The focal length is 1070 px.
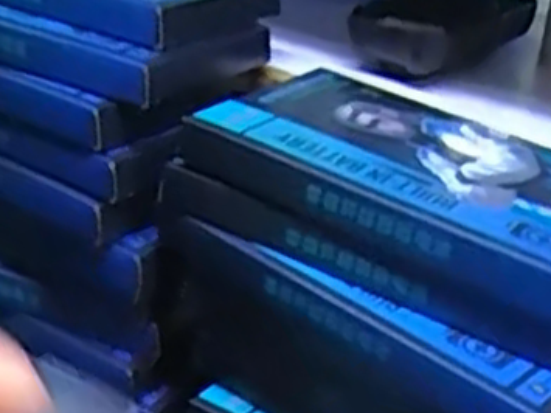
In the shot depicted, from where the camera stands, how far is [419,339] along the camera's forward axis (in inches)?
13.43

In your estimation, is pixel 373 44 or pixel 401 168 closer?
pixel 401 168

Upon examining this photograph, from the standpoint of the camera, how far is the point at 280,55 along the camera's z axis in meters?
0.483

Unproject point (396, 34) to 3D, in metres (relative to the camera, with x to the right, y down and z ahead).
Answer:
(0.054, -0.076, 0.471)

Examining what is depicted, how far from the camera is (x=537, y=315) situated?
328mm

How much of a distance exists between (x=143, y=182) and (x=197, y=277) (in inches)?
1.67

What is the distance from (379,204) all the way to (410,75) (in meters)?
0.137

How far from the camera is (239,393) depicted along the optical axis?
41.6 centimetres

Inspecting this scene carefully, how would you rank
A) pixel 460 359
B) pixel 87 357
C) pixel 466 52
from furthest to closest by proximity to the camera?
pixel 466 52 → pixel 87 357 → pixel 460 359

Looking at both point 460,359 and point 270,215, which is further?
point 270,215

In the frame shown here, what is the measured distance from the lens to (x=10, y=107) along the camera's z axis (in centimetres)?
41.9

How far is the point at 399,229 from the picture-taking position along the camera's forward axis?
0.344 meters

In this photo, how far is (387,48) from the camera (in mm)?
475

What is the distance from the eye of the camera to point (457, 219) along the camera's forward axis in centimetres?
34.1

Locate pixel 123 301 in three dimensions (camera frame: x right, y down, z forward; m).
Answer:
(-0.061, 0.038, 0.425)

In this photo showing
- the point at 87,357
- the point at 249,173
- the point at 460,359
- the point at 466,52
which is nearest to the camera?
the point at 460,359

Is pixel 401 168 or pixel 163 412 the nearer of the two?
pixel 401 168

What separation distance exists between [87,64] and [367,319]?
14.8 centimetres

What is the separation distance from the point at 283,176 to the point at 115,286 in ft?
0.309

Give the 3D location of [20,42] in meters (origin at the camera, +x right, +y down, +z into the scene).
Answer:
(-0.099, -0.063, 0.413)

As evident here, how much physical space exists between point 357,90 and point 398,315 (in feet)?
0.374

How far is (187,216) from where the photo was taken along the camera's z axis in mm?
403
